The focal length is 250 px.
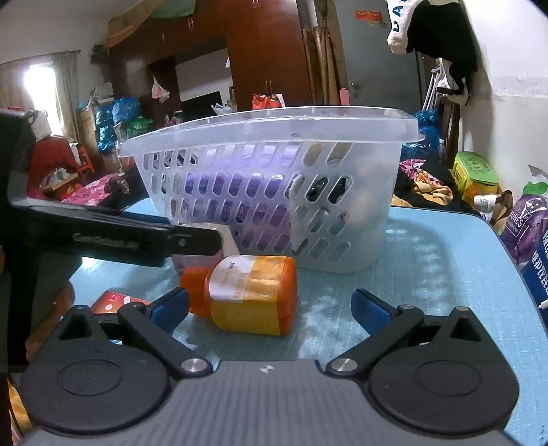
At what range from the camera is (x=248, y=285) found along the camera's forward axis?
151 mm

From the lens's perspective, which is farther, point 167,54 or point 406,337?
point 167,54

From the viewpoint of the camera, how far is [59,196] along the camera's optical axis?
2.01 meters

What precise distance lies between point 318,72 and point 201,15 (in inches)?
55.13

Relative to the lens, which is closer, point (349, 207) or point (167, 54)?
point (349, 207)

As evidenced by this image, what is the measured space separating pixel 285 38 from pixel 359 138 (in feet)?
7.92

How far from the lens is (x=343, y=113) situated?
287 mm

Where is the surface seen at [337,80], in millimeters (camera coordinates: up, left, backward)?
(1539, -675, -2252)

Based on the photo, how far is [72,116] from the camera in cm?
243.5

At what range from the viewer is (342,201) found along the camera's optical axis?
0.18 meters

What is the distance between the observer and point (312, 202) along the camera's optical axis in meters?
0.19

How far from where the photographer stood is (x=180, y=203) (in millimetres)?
245

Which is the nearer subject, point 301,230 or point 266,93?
point 301,230

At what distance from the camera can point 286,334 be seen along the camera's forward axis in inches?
6.38

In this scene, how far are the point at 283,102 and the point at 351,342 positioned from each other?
2.40m

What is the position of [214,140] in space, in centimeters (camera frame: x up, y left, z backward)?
(6.5, 4.1, -17.4)

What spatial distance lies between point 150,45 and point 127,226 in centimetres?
334.9

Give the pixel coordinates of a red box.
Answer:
(116, 302)
